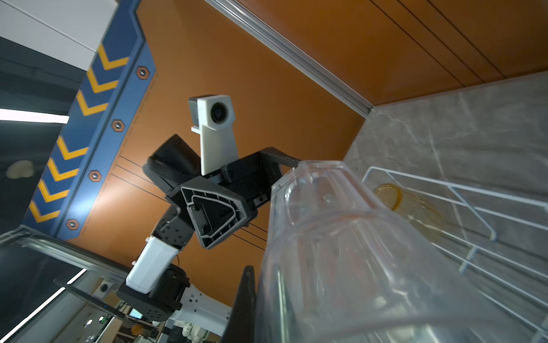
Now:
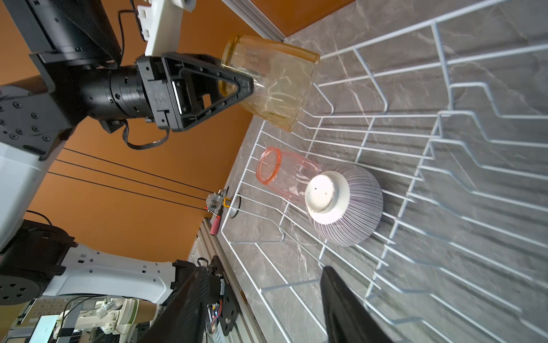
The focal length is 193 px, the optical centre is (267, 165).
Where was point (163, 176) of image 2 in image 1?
hidden
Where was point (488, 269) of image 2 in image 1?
out of view
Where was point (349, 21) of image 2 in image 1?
[449, 114]
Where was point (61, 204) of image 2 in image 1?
hidden
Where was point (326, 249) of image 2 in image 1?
out of view
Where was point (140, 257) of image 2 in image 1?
[220, 284]
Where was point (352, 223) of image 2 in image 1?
out of view
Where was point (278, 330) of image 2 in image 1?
out of view
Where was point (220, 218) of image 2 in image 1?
hidden
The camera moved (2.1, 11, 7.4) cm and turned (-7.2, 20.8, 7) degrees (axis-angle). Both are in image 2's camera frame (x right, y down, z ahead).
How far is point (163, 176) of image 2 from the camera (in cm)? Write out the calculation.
Match in image 1: hidden, so can't triangulate
Estimated depth ≈ 67.0 cm
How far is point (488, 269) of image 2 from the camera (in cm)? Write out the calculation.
Match in image 1: out of view, so can't triangulate
Estimated depth ≈ 18.1 cm
